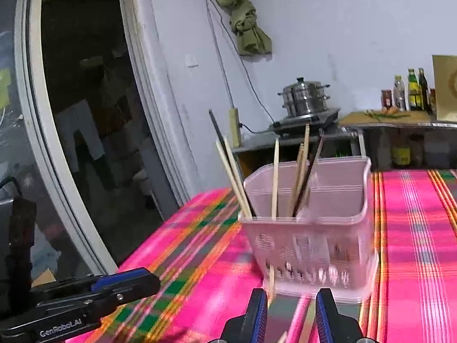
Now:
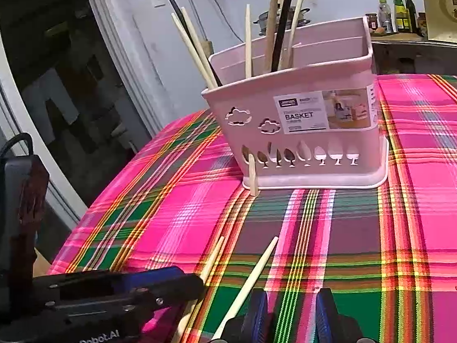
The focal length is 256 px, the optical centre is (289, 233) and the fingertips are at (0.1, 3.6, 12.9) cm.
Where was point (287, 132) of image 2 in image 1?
[299, 258]
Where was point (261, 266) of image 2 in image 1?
out of view
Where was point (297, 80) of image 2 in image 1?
[310, 227]
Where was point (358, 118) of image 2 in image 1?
[350, 257]
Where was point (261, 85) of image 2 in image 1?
[283, 225]
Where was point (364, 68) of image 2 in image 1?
[358, 227]
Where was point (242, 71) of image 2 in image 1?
[269, 200]
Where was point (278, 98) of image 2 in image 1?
[296, 236]
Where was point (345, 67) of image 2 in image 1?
[344, 225]
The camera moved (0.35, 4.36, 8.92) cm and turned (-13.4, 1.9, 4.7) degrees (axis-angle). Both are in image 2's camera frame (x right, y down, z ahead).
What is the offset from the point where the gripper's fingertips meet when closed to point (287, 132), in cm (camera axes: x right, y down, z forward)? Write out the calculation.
In image 1: (299, 258)
Lens distortion: too large to triangulate
Estimated depth ~ 19.9 cm
Right of the camera ~ -0.2 cm
Down from the camera ~ -8.3 cm
From the fingertips = (right, down, depth) - fingertips = (-0.2, -8.3, 19.9) - (0.1, 3.6, 12.9) = (-0.3, -11.9, 7.0) cm
Between the fingers? no
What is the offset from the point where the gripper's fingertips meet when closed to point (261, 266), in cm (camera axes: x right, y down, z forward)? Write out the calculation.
In image 1: out of view, so can't triangulate
Estimated depth ~ 18.2 cm
Right of the camera = (x - centre x) * depth / focal length = (261 - 289) * 18.2 / 256 = -2.0 cm
Down from the camera = (y - centre y) * depth / focal length = (266 - 233) * 18.2 / 256 = 2.3 cm
From the fingertips = (right, down, depth) - fingertips = (-2.0, 2.3, 18.2) - (0.1, 3.6, 12.9) = (-2.1, -1.3, 5.3) cm
Between the fingers? no
